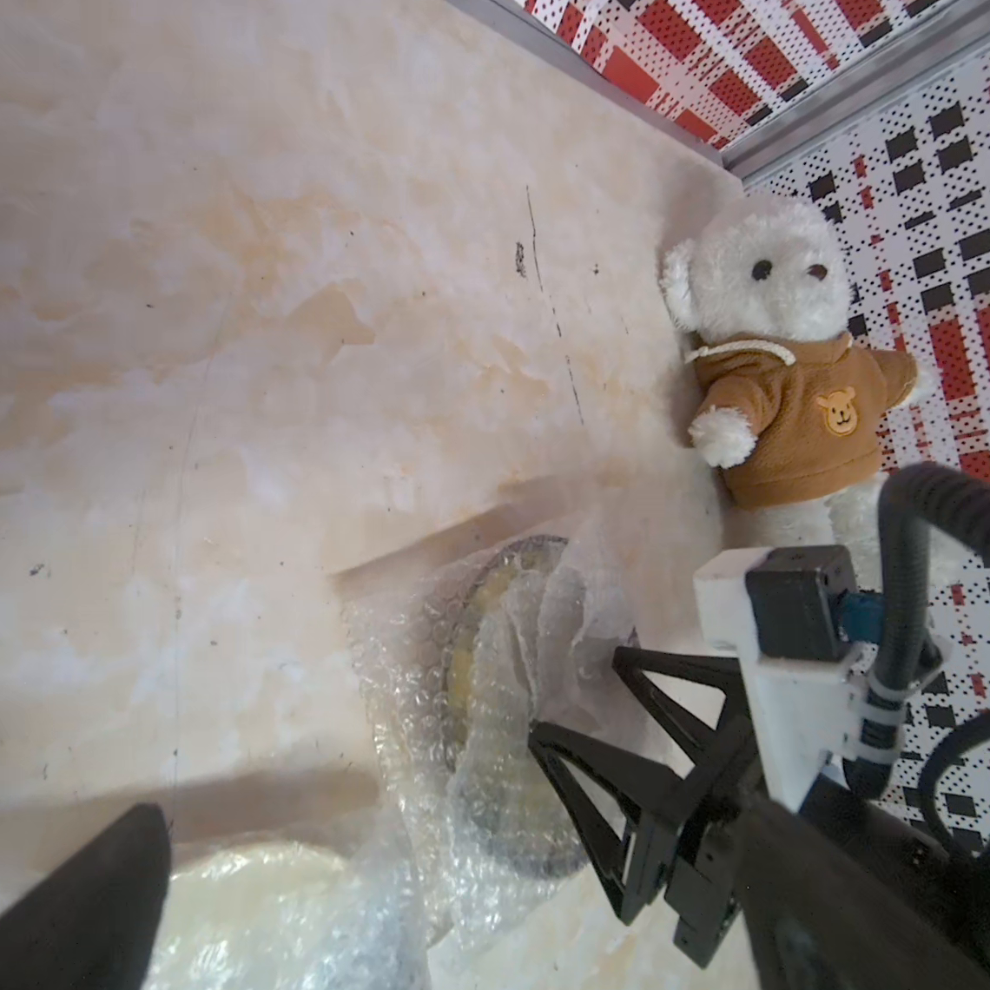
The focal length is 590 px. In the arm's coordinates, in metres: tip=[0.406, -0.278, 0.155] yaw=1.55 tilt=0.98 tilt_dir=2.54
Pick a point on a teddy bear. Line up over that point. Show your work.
Teddy bear: at (798, 388)
Spot straight below the gripper: (191, 763)
Error right in the picture ≈ 0.363 m
Error up in the picture ≈ 0.215 m
Picture right, in the arm's axes = (cos(yaw), sin(yaw)) = (cos(1.55), sin(1.55)) = (0.021, 1.000)
Picture up, in the arm's axes = (-sin(yaw), cos(yaw)) = (-1.000, 0.021)
Move = error right × picture right + error up × picture up = 0.363 × (0.021, 1.000) + 0.215 × (-1.000, 0.021) = (-0.207, 0.368) m
New position = tip + move = (0.406, -0.278) + (-0.207, 0.368) = (0.199, 0.090) m
Distance to move = √((-0.207)² + 0.368²) = 0.422 m
Lined up before the move (within 0.02 m)? 0.422 ≥ 0.02, so no
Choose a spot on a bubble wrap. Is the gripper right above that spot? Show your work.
Bubble wrap: at (508, 627)
Spot straight below the gripper: (191, 763)
Error right in the picture ≈ 0.148 m
Error up in the picture ≈ 0.051 m
Picture right, in the arm's axes = (cos(yaw), sin(yaw)) = (cos(1.55), sin(1.55)) = (0.021, 1.000)
Picture up, in the arm's axes = (-sin(yaw), cos(yaw)) = (-1.000, 0.021)
Move = error right × picture right + error up × picture up = 0.148 × (0.021, 1.000) + 0.051 × (-1.000, 0.021) = (-0.048, 0.149) m
New position = tip + move = (0.406, -0.278) + (-0.048, 0.149) = (0.358, -0.129) m
Distance to move = √((-0.048)² + 0.149²) = 0.157 m
Lined up (within 0.02 m)? 0.157 ≥ 0.02, so no
